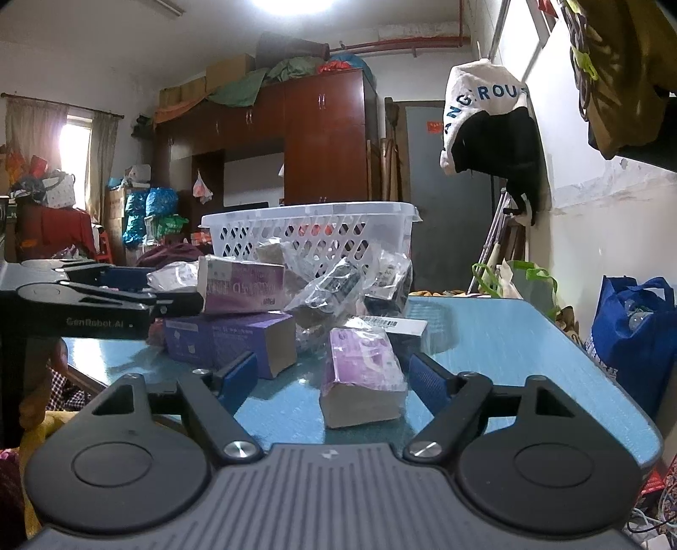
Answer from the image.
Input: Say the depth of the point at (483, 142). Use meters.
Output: around 1.24 meters
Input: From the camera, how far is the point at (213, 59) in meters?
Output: around 3.05 meters
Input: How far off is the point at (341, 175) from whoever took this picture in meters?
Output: around 2.63 meters
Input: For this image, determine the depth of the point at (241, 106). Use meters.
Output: around 2.79 meters
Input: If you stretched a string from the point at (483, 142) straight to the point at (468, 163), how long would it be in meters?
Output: around 0.13 meters
